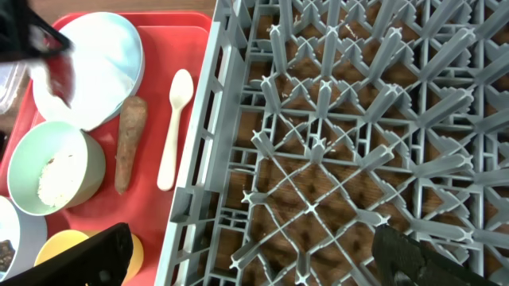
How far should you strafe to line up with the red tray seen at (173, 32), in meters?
Left by 0.117 meters
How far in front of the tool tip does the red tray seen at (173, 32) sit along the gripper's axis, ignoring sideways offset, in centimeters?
Approx. 33.5 centimeters
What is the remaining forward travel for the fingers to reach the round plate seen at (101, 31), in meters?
Approx. 0.354 meters
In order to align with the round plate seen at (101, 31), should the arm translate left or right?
Left
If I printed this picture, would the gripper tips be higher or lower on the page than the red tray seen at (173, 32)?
Lower
